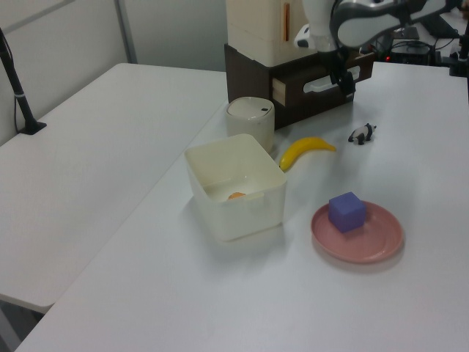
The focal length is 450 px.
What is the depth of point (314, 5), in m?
0.992
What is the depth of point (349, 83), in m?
1.120
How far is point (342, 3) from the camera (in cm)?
93.8
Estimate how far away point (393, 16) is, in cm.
88.3
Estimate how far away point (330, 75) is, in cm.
123.4
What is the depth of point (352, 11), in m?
0.900
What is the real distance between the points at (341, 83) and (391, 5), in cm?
29.7
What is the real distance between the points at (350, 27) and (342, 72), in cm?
21.9
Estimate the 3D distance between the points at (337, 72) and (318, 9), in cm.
19.7
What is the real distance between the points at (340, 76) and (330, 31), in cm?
13.9
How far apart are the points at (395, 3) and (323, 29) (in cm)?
19.8
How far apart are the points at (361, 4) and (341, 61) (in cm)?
21.6
